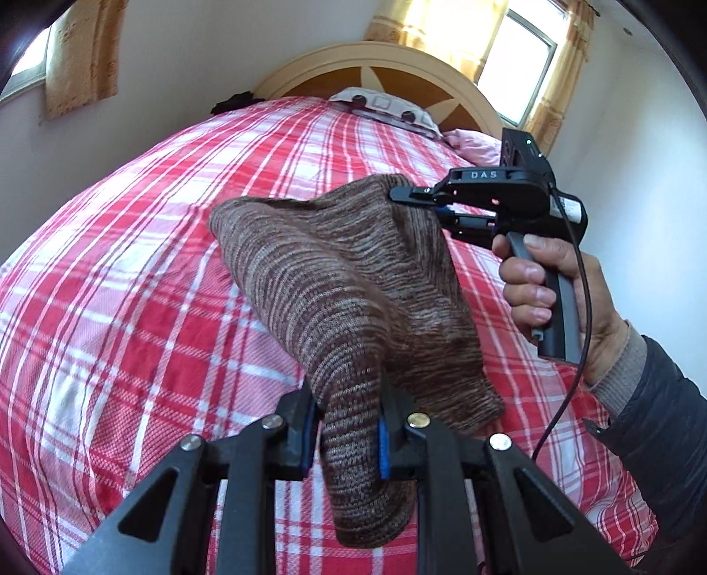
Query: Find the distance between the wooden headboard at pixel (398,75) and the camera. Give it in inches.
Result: The wooden headboard at pixel (398,75) sits about 46.6 in away.
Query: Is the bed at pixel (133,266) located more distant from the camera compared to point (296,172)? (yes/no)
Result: no
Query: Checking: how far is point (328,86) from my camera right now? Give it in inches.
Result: Roughly 49.7 in.
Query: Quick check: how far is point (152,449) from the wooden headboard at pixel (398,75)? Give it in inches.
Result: Looks like 72.8 in.
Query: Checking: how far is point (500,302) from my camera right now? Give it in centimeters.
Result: About 33.5 cm from the camera.
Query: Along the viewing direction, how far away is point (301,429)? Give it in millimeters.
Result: The depth is 78 mm.
